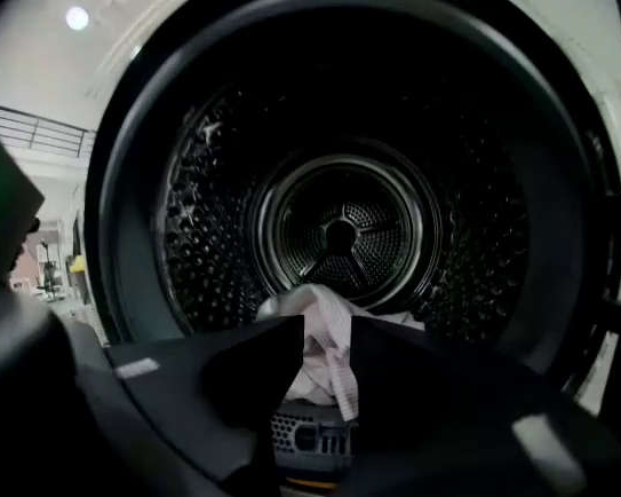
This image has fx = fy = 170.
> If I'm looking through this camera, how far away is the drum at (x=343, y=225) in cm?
Depth: 49.4 centimetres.
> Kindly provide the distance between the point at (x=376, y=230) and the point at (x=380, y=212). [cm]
~5.4 centimetres
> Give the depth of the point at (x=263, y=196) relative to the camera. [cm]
Estimated at 49.1 centimetres.
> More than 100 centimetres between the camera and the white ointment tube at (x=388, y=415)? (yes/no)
I don't see the white ointment tube anywhere in the frame.
